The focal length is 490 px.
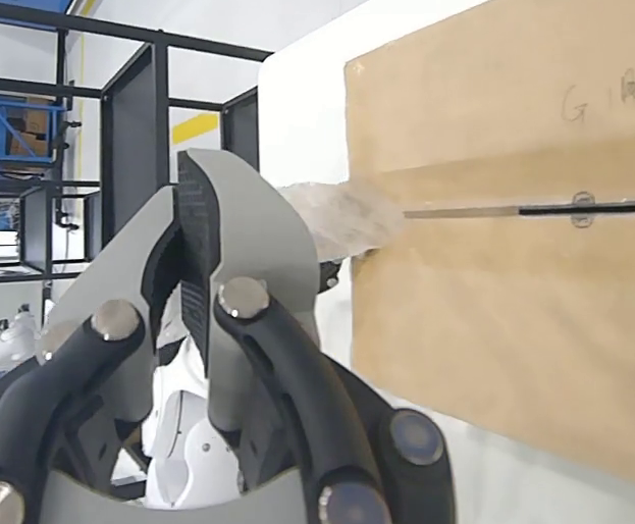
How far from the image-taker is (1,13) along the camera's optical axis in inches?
25.18

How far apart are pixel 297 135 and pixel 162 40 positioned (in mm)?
347

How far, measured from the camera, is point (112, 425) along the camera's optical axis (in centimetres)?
8.3

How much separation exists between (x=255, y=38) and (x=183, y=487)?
5.903 ft

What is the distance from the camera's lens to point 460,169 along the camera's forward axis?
1.019 feet

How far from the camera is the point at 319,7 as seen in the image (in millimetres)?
1573

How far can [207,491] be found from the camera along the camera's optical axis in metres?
0.402

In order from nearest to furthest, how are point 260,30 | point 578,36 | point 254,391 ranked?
point 254,391 → point 578,36 → point 260,30

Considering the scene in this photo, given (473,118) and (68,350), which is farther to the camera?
(473,118)

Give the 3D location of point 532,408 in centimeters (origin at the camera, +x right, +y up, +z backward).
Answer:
(10.6, -7.3, -29.5)

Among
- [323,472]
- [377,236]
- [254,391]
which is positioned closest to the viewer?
[323,472]

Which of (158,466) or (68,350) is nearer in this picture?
(68,350)

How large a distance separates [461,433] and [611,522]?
0.128 meters

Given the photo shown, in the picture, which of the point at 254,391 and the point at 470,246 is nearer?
the point at 254,391

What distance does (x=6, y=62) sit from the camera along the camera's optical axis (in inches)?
134.82

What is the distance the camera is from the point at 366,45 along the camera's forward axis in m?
0.575

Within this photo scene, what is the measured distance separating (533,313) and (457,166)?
0.287 ft

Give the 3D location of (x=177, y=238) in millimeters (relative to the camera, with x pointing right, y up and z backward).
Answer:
(-31, 3, -109)

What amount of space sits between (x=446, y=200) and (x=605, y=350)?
10.6 centimetres

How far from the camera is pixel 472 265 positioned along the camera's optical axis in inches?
12.22

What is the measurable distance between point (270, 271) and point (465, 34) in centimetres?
25.9

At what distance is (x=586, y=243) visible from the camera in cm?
26.2

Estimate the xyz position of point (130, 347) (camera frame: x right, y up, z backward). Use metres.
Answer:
(-0.030, -0.015, -0.078)
